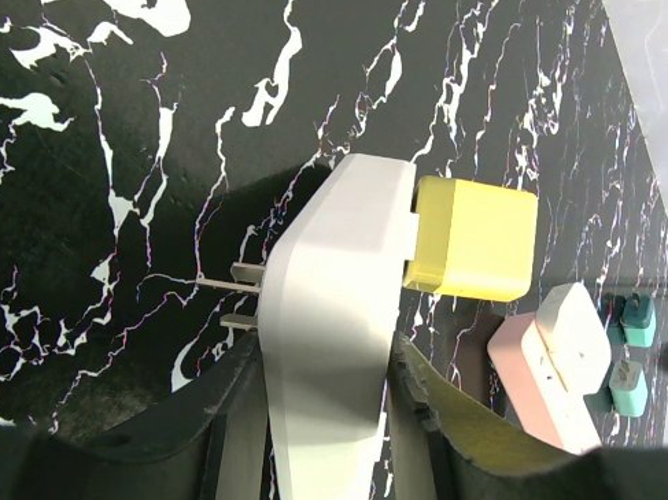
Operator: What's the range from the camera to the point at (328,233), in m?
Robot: About 0.131 metres
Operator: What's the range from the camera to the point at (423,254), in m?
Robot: About 0.192 metres
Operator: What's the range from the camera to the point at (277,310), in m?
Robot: About 0.123 metres
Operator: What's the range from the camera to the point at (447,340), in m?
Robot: About 0.307 metres
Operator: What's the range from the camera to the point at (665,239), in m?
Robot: About 0.781 metres
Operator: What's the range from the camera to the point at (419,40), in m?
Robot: About 0.293 metres
